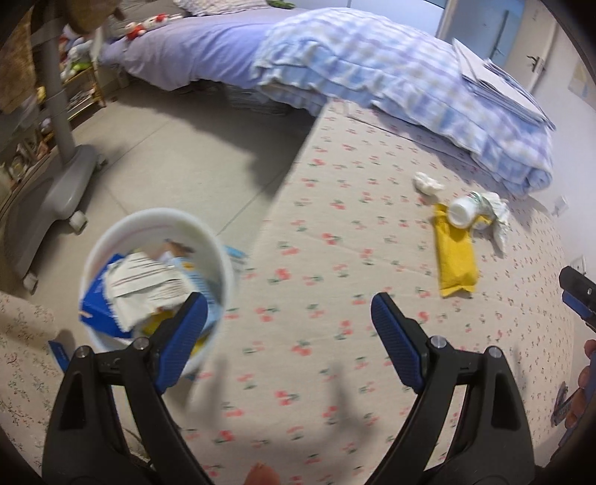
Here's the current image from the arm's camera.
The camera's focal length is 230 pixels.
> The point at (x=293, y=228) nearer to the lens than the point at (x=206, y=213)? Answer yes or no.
yes
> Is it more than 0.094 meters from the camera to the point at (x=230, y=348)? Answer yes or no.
yes
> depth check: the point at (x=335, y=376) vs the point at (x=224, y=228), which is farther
the point at (x=224, y=228)
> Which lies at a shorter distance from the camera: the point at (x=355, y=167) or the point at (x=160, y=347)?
the point at (x=160, y=347)
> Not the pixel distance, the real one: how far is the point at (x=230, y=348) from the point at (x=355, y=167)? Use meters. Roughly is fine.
approx. 0.26 meters
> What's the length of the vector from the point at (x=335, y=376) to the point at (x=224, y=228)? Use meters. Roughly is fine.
approx. 0.48 meters
